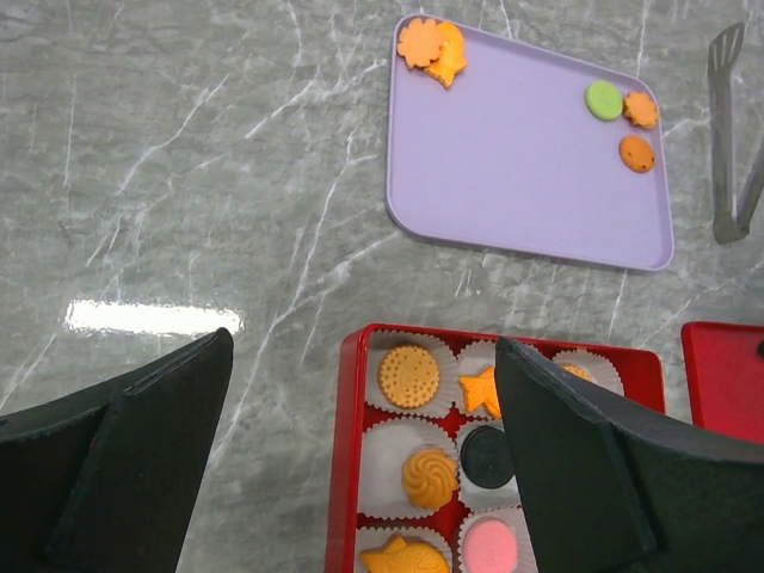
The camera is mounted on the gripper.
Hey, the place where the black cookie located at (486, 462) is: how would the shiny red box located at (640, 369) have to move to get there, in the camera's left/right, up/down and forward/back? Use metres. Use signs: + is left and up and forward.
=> (0.133, -0.067, -0.024)
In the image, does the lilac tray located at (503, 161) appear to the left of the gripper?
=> no
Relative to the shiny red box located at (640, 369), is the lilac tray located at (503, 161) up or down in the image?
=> up
